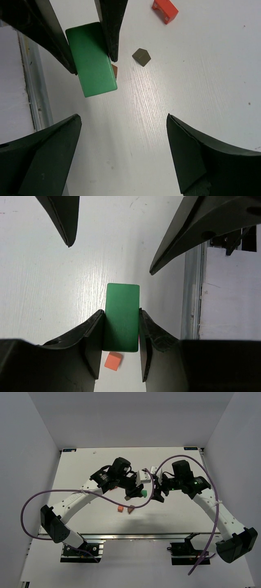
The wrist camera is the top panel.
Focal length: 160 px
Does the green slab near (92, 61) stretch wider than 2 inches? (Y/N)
N
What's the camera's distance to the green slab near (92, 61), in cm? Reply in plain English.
From the lens, the green slab near (92, 61) is about 13.3 centimetres away.
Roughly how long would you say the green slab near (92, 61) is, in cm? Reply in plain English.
From one end to the other, the green slab near (92, 61) is roughly 5.8 centimetres.
